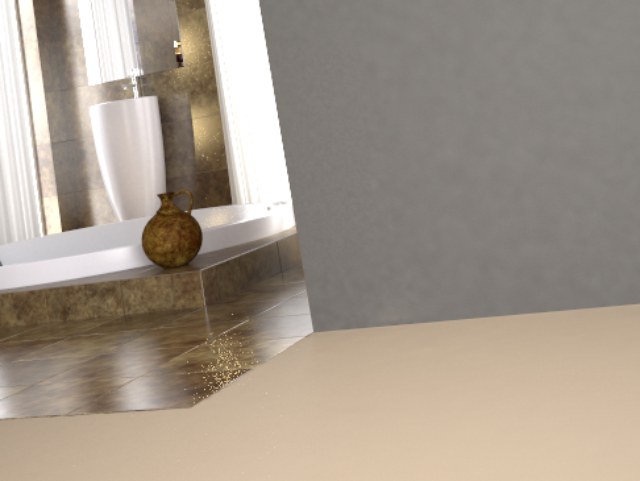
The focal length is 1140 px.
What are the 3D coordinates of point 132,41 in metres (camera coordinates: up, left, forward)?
(1.32, 1.29, 7.78)

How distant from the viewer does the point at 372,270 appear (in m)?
3.28

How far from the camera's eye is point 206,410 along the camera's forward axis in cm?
266

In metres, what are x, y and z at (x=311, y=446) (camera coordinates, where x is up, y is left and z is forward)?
(-0.35, 0.02, 2.25)

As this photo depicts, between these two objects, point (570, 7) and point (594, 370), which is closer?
point (594, 370)

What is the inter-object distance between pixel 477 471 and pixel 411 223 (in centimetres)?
131

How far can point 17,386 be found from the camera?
10.8ft

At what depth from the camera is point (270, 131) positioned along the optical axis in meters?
7.46

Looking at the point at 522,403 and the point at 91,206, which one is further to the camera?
the point at 91,206

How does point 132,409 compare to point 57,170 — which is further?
point 57,170

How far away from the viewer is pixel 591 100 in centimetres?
298

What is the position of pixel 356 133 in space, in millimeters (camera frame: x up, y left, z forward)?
(290, -102, 3229)

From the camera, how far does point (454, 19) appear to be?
3072mm

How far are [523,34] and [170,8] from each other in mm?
4974

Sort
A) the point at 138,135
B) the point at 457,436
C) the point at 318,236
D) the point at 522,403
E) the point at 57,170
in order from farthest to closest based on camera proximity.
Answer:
the point at 57,170
the point at 138,135
the point at 318,236
the point at 522,403
the point at 457,436

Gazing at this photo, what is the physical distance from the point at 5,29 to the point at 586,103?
5.38m

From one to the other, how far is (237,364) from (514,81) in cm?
102

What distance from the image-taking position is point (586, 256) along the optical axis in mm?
3054

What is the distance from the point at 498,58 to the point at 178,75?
490cm

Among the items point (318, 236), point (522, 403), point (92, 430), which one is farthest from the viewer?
point (318, 236)

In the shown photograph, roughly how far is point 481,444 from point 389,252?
120 cm

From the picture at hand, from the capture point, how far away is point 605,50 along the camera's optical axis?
294 centimetres

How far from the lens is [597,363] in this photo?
8.24ft
